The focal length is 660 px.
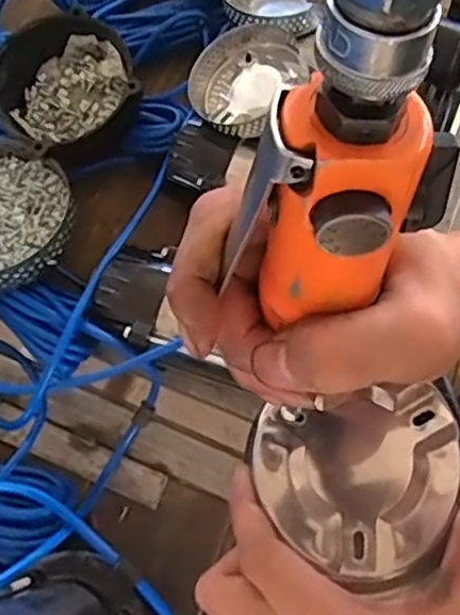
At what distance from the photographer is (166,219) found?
2.083 feet

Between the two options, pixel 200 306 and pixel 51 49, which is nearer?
pixel 200 306

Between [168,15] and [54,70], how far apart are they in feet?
0.43

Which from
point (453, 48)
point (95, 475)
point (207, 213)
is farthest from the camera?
point (95, 475)

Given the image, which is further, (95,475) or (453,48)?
(95,475)

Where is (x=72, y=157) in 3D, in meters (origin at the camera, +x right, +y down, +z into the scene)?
(-0.152, -0.150, 0.660)

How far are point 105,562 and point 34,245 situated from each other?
0.26 metres

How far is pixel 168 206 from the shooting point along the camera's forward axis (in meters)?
0.63

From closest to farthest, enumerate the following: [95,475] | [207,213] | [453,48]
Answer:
[207,213], [453,48], [95,475]

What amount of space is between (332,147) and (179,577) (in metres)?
0.53

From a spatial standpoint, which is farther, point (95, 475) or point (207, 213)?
point (95, 475)

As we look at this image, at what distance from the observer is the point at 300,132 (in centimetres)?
14.5

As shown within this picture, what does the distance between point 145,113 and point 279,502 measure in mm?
438

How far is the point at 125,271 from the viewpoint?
1.885ft

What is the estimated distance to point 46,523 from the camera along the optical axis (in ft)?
1.92

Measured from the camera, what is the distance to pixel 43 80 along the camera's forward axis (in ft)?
2.15

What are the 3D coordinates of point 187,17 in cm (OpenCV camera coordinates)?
(-4.6, -30.7, 67.0)

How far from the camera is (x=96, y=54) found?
64.4cm

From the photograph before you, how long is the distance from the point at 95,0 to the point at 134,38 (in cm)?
6.5

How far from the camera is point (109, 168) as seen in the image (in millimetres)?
677

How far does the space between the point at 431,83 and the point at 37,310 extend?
0.40 meters

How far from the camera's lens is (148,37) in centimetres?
68.8

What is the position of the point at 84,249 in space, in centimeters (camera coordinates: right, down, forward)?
(-14.1, -6.2, 68.1)
